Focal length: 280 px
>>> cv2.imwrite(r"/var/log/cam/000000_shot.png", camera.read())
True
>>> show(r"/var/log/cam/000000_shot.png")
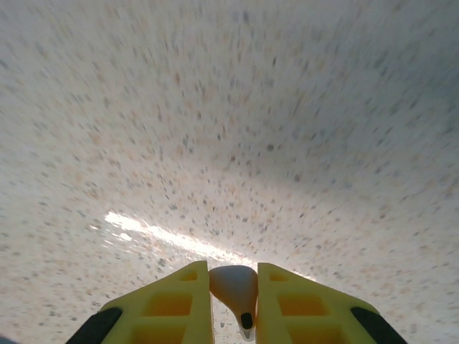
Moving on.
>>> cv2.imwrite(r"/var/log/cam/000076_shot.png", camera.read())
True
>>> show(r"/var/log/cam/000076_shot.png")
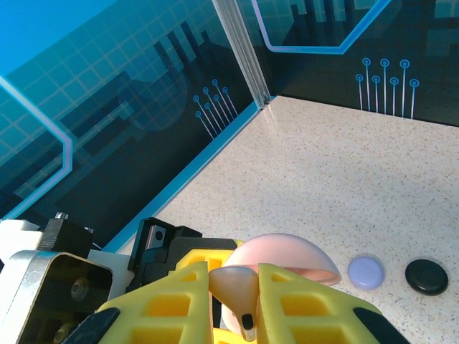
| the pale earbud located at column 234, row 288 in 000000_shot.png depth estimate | 9cm |
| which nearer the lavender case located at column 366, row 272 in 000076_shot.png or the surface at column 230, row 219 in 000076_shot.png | The lavender case located at column 366, row 272 in 000076_shot.png |
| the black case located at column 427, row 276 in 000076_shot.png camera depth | 38cm |
